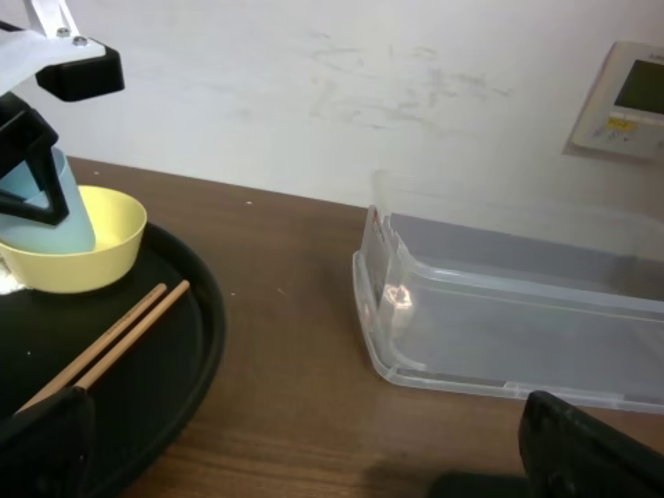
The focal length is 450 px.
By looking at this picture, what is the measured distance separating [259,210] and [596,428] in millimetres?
507

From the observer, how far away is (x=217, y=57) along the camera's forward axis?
1.752 ft

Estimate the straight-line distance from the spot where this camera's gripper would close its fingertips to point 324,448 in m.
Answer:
0.210

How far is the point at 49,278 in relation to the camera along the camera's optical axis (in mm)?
326

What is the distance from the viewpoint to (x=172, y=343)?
0.325 meters

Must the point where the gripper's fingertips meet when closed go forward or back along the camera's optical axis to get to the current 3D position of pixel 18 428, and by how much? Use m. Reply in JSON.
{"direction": "back", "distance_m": 0.025}

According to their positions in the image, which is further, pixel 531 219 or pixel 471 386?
pixel 531 219

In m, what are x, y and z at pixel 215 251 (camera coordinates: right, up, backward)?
(-0.121, -0.002, -0.458)

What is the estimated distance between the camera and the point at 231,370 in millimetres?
323

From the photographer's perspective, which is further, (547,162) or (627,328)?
(547,162)

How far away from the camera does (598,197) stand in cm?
63.9

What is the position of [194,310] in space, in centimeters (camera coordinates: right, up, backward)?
(-11.3, -5.0, -36.1)

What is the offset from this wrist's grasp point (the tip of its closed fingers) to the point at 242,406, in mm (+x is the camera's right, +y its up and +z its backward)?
(-54, -71, -203)

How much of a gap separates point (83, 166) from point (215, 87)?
7.98 inches

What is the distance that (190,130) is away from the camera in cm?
57.7

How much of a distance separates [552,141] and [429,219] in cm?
24.4

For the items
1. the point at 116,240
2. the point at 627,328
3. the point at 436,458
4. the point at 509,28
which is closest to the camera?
the point at 436,458

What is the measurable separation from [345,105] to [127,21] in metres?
0.277

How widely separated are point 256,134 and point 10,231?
334mm

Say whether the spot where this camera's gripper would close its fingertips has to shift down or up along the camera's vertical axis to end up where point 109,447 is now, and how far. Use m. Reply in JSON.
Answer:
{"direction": "down", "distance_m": 0.079}

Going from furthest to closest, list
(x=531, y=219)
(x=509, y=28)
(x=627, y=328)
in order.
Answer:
(x=509, y=28)
(x=531, y=219)
(x=627, y=328)

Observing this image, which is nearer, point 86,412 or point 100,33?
point 86,412

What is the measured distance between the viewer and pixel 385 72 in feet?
1.801

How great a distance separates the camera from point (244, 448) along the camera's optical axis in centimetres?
27.0

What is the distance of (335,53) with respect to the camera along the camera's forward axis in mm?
536

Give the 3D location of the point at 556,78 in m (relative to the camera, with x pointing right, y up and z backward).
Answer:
(0.272, 0.208, -0.559)

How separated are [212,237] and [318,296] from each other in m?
0.142
